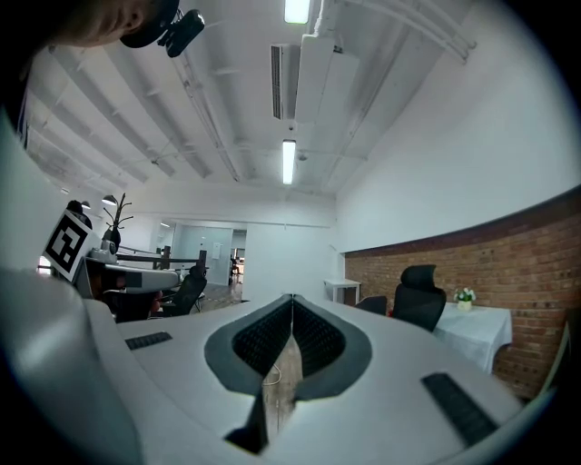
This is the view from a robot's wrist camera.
In the depth comparison of pixel x=306, y=150 and pixel x=188, y=153, the closer one is pixel x=306, y=150.
Pixel x=355, y=123 lies at roughly 1.67 m from the camera.
The range from the camera to pixel x=186, y=160 is 2.64 m.
Relative to the camera, pixel x=408, y=182 sits at a depth of 1.32 m.
A string stretched from pixel x=306, y=150 to pixel x=188, y=153 would measure 2.82 m.
In this image, the depth of pixel x=372, y=245 is roughly 2.05 m.
Measured from the camera, pixel x=330, y=233 is 3.54 m away.
Going straight from pixel x=355, y=123 to pixel x=372, y=245 covers 1.93 m.
